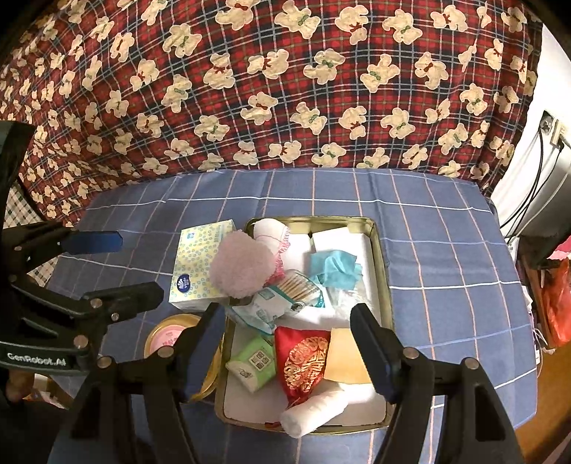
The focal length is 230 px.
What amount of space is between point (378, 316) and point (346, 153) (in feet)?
1.147

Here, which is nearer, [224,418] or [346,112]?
[224,418]

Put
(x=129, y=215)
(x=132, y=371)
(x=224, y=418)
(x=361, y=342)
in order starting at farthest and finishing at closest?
(x=129, y=215) → (x=224, y=418) → (x=361, y=342) → (x=132, y=371)

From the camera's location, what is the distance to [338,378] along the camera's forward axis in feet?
0.650

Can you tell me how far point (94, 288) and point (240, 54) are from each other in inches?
21.08

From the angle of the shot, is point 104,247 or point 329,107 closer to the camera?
point 104,247

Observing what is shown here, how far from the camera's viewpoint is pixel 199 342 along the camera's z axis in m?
0.079

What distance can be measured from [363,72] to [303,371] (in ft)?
1.529

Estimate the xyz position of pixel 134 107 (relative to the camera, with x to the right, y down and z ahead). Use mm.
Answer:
(-317, -269, 347)

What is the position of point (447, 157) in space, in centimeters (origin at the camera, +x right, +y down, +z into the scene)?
(37.9, -18.3, 41.3)

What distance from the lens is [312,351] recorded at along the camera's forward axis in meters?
0.210

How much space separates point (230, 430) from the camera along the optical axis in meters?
0.196

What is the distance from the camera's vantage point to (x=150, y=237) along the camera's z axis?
1.355 ft

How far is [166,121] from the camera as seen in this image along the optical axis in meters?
0.391

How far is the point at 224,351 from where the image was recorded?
24.0 cm

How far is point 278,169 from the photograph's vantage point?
507mm

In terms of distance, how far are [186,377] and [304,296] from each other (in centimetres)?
21.3
